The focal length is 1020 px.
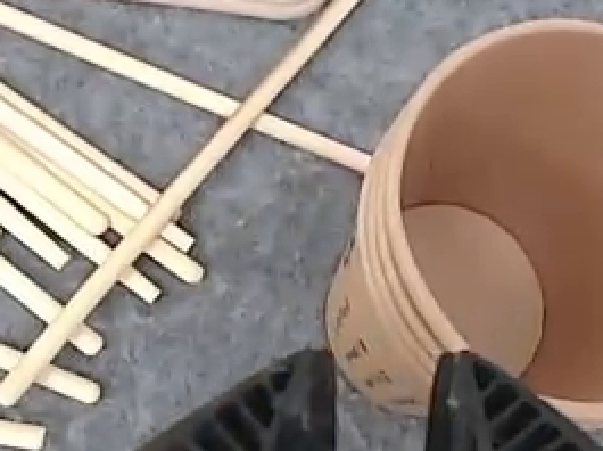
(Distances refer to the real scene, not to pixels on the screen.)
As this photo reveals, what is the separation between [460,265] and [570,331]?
0.04 m

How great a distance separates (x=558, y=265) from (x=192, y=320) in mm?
96

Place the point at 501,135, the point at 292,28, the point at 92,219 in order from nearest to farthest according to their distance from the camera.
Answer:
the point at 501,135
the point at 92,219
the point at 292,28

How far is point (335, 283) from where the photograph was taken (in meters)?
0.26

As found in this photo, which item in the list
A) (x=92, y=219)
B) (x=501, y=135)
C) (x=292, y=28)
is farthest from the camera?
(x=292, y=28)

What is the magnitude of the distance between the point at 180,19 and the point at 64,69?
35mm

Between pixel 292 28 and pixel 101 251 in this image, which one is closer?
pixel 101 251

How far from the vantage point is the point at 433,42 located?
0.31m

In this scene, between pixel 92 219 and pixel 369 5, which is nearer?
pixel 92 219

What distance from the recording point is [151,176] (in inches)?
11.01

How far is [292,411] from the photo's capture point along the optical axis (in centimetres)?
12.0

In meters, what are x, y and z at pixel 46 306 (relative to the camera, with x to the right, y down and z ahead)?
(-0.062, 0.020, 0.260)

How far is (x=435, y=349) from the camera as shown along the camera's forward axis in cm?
17.0

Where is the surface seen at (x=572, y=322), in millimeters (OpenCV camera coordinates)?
(68, 25, 254)

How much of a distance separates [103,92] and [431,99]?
0.12 m

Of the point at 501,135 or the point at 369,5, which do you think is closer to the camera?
the point at 501,135

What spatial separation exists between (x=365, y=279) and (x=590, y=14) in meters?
0.18

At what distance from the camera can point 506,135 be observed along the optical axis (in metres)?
0.23

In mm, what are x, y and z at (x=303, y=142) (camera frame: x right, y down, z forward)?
(1, -23, 285)

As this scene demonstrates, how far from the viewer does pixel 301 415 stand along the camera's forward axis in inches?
4.76

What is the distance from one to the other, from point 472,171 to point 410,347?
87 mm

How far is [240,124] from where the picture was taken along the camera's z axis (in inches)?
11.01

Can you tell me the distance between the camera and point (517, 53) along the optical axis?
0.19 metres
